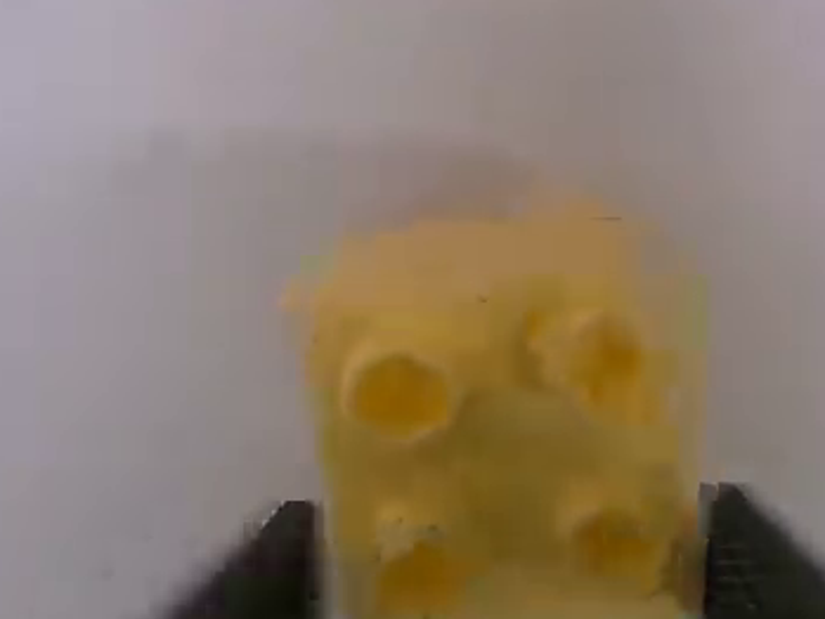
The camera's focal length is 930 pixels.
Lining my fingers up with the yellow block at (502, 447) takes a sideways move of 0.1 centimeters left.
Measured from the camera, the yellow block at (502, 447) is 8.2 centimeters away.
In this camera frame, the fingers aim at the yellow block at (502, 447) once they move up.
